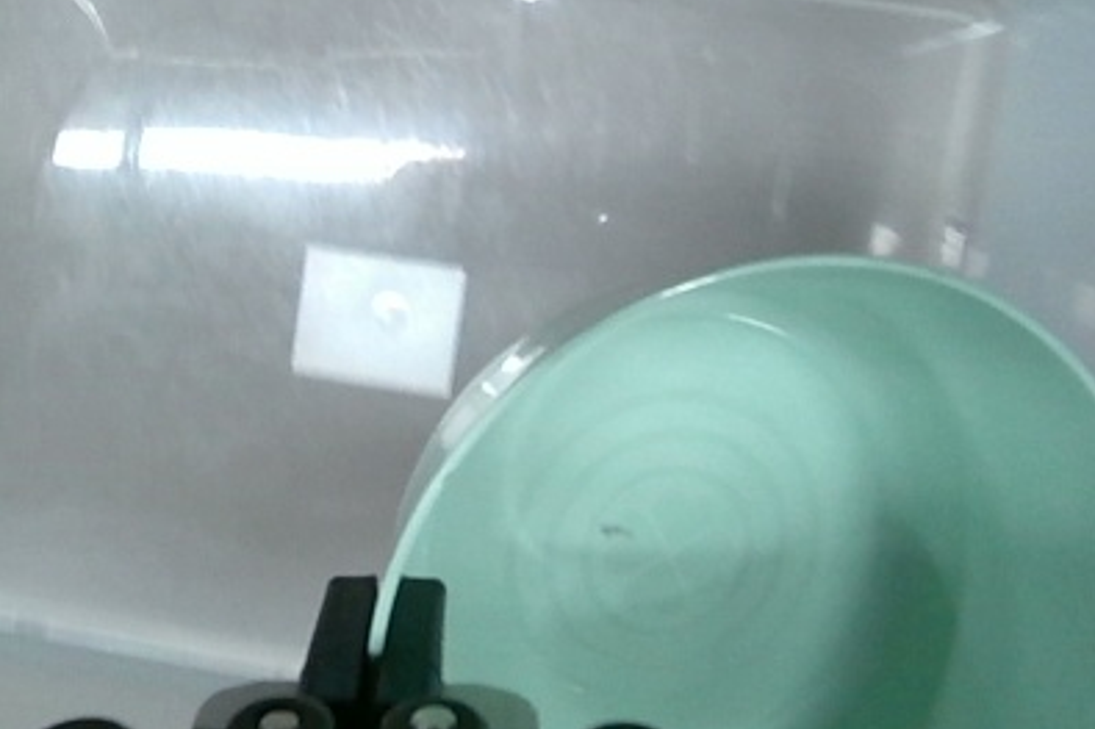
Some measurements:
**Estimate the distance that separates the small white label at (375, 322) and the mint-green bowl at (808, 516).
[A] 28.7 centimeters [B] 14.4 centimeters**
[B]

**which of the mint-green bowl and the box does the camera see from farther away
[A] the mint-green bowl [B] the box**
[B]

**Planning a pinch grasp on the small white label: how wide is it?
[A] 2.1 centimeters [B] 4.4 centimeters [C] 19.4 centimeters [D] 9.2 centimeters**
[B]

**What's the z-distance of the small white label from the camera?
[A] 29.7 centimeters [B] 47.9 centimeters [C] 18.4 centimeters**
[A]

